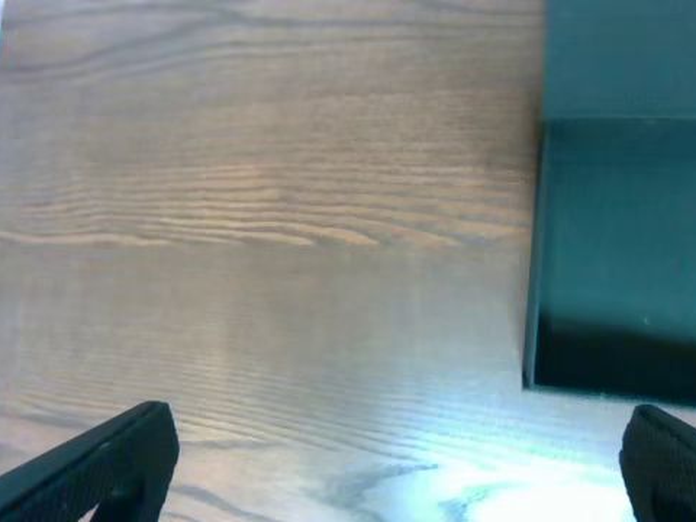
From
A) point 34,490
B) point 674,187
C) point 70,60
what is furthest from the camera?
point 70,60

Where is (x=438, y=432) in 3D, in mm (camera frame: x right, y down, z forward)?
(75, 141, 380)

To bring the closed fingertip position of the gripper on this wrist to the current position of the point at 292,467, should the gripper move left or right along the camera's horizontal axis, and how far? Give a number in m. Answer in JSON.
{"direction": "left", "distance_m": 0.057}

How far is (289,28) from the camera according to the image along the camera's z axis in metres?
0.484

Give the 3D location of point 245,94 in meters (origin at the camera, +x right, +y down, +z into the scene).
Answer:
(-0.102, -0.169, 0.491)

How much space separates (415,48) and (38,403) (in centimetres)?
53.3

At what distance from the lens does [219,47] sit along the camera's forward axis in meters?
0.512

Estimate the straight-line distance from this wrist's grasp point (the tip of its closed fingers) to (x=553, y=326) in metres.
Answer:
0.306

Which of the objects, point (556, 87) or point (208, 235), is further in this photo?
point (208, 235)

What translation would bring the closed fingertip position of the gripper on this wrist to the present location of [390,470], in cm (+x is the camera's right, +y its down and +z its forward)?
(2.7, 14.1, 29.5)

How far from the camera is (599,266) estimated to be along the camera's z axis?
351 mm

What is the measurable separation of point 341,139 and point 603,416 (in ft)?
1.065

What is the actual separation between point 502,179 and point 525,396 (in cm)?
17.9

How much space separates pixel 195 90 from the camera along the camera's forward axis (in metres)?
0.515

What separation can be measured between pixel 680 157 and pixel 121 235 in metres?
0.527

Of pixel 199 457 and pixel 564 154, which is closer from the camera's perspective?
pixel 564 154

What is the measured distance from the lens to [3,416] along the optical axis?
546 millimetres

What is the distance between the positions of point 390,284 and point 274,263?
11.5cm

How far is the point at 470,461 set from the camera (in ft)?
1.208

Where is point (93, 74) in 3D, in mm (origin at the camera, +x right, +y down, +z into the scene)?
(-290, -214, 570)

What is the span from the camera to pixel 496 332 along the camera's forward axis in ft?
1.226

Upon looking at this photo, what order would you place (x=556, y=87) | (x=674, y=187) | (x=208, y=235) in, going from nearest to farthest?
(x=556, y=87) < (x=674, y=187) < (x=208, y=235)

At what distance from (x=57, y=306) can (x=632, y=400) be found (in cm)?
55.9

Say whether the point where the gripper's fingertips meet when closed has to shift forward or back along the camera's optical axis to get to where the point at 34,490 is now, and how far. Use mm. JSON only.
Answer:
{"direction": "back", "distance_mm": 30}

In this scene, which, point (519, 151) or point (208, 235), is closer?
point (519, 151)

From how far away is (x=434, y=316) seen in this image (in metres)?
0.394

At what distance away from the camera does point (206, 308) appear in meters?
0.473
